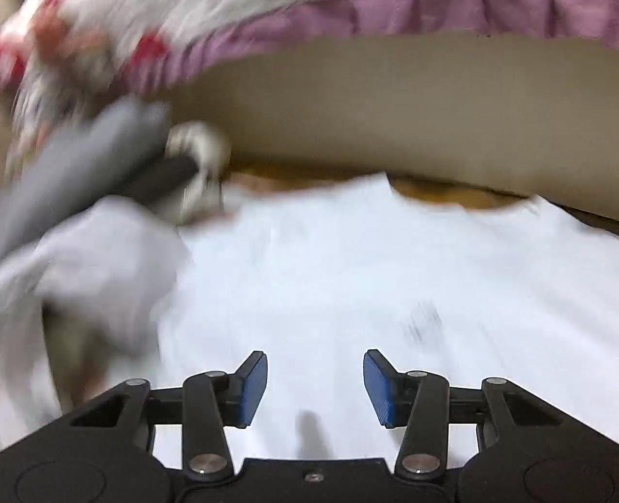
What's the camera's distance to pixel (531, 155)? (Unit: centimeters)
32 cm.
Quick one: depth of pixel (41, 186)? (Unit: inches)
Estimated at 12 in.
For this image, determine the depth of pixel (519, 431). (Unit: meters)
I'd estimate 0.06 m.
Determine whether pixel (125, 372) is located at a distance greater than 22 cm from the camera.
yes
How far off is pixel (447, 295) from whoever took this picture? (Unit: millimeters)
Looks like 295 mm.
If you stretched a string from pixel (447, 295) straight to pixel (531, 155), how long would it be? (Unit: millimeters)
About 185 mm, straight-line.
